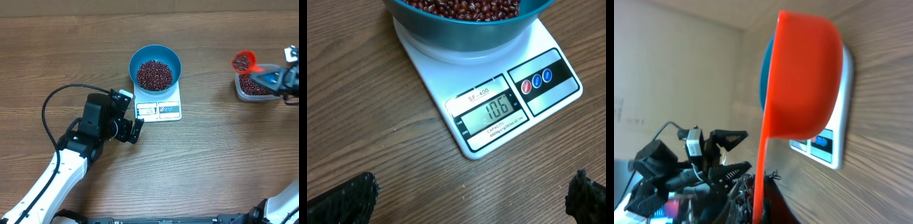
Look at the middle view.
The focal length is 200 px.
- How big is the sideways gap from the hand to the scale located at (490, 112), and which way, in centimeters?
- 1.5 cm to the right
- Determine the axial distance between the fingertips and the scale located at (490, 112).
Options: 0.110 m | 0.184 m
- 0.110 m
